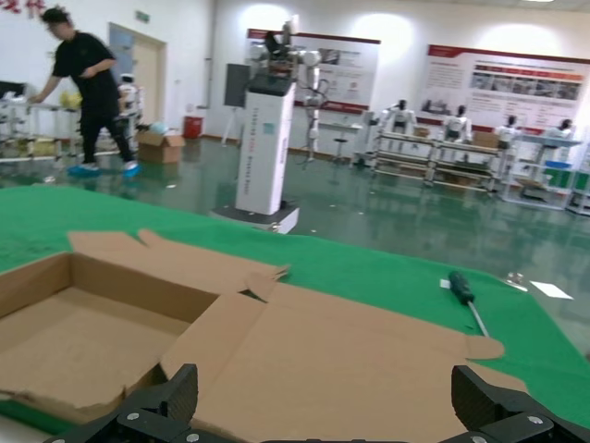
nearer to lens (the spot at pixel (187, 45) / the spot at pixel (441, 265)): The spot at pixel (441, 265).
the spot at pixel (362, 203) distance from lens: 4.32 metres.
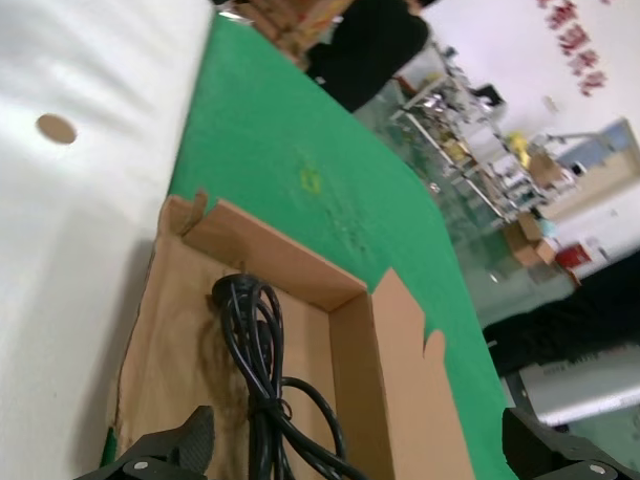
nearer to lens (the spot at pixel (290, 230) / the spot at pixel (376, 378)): The spot at pixel (376, 378).
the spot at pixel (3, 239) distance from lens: 0.24 metres.
